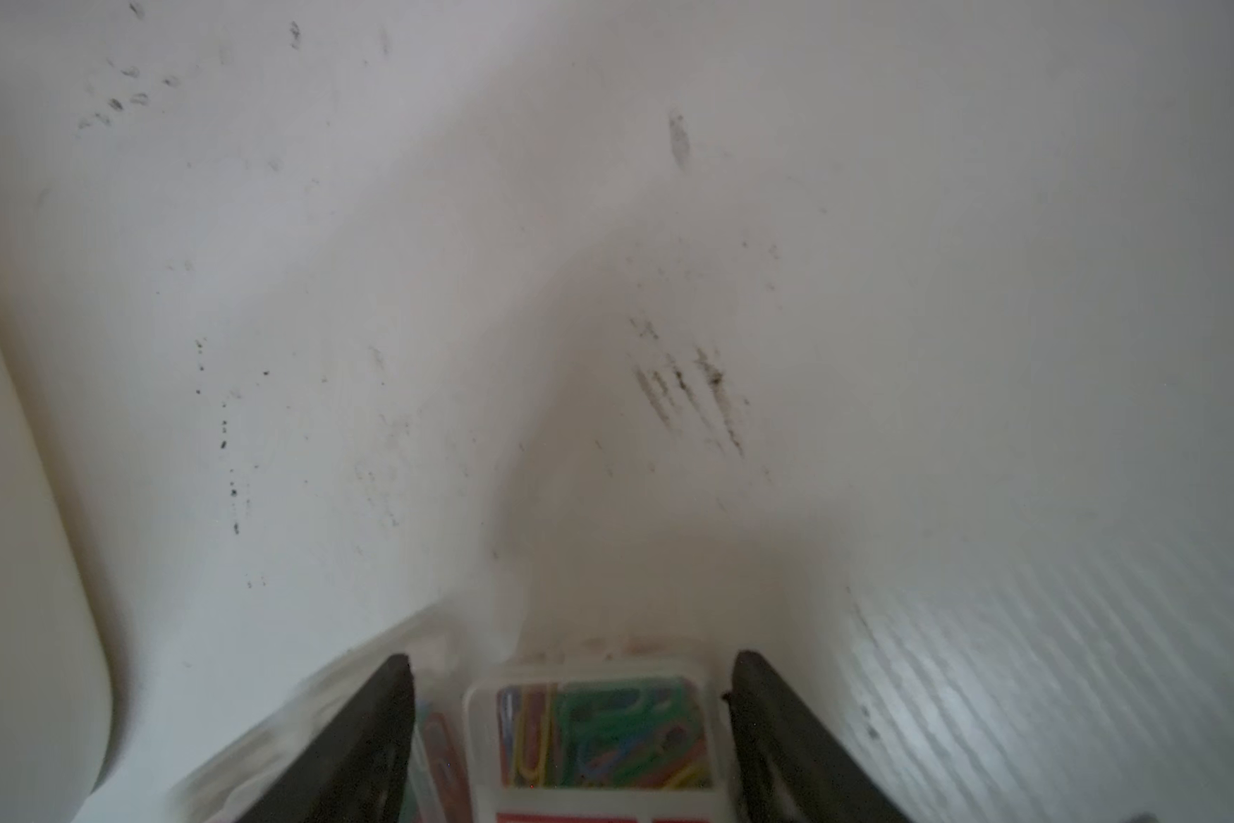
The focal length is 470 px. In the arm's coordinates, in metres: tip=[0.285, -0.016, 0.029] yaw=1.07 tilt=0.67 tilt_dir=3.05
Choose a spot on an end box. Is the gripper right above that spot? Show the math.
End box: at (592, 732)
Spot straight below the gripper: (594, 653)
Gap right in the image: about 0.004 m
Gap up in the image: about -0.011 m
Image right, in the arm's axes = (cos(yaw), sin(yaw)) = (cos(1.07), sin(1.07)) = (0.480, 0.877)
Image up, in the arm's axes = (-sin(yaw), cos(yaw)) = (-0.877, 0.480)
Move = gap right * image right + gap up * image up = 0.004 * (0.480, 0.877) + (-0.011) * (-0.877, 0.480) = (0.012, -0.002) m
Target = tip + move = (0.285, -0.016) + (0.012, -0.002) = (0.297, -0.018) m
Distance to move = sqrt(0.012^2 + (-0.002)^2) = 0.012 m
Lined up (within 0.02 m)? 0.012 < 0.02, so yes
